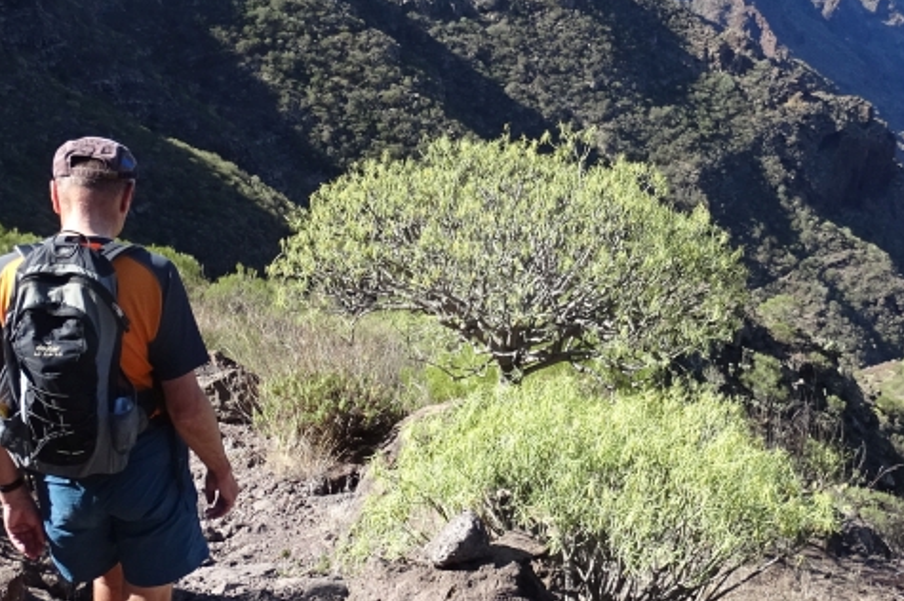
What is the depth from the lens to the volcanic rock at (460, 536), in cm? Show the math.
Edges: (480, 519), (432, 567)
True span across the line of sight: about 21.8 cm
Span in pixels = sqrt((480 - 432)^2 + (567 - 519)^2) = 68 px
Focal length: about 1320 px
Depth = focal length * true span / span in pixels = 1320 * 21.8 / 68 = 423.2 cm
